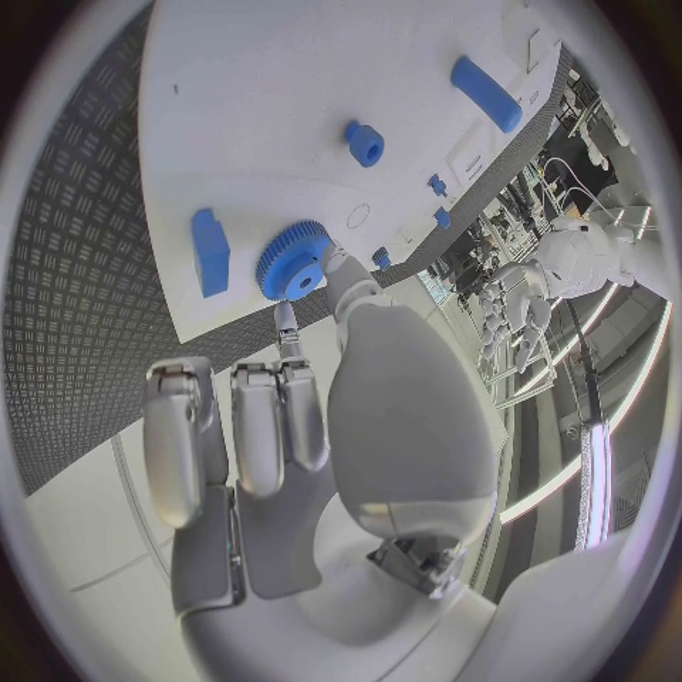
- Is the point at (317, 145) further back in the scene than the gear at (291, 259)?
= no
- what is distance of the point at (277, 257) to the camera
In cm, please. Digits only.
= 11.1
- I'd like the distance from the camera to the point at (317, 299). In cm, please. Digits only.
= 26.1
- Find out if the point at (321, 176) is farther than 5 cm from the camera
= yes
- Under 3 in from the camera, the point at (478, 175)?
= no
